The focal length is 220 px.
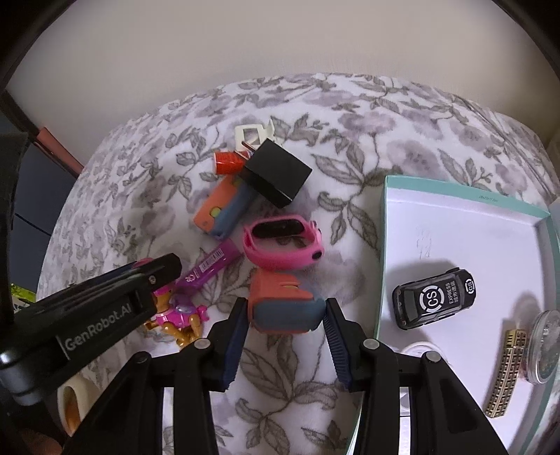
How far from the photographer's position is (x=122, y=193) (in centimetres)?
29.3

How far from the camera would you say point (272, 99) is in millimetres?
275

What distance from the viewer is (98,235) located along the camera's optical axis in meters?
0.27

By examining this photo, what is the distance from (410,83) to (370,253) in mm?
312

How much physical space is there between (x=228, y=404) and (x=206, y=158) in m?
0.28

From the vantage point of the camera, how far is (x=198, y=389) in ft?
0.17

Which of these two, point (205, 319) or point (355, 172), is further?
point (355, 172)

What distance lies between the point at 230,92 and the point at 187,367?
0.43 m

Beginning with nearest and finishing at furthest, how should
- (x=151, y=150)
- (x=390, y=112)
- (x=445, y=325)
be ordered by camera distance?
(x=445, y=325)
(x=390, y=112)
(x=151, y=150)

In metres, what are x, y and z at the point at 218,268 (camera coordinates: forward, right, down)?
(0.183, -0.057, 0.020)

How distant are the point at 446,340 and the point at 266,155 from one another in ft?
0.68

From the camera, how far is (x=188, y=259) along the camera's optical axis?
0.20 metres

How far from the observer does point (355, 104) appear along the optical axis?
0.23 metres

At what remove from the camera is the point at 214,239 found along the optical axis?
203mm

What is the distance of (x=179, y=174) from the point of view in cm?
25.9

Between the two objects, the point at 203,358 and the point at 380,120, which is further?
the point at 380,120

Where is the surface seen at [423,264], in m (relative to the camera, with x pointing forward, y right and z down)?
(0.145, 0.111, 0.015)

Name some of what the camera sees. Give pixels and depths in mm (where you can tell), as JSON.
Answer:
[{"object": "red cap", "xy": [228, 162], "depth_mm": 181}, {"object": "black cube", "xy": [277, 177], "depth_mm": 169}, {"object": "pink wristband", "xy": [284, 247]}, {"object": "teal-rimmed box", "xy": [383, 245], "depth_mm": 135}, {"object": "black toy car", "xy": [436, 301], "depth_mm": 110}, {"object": "gold clasp", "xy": [508, 371]}]
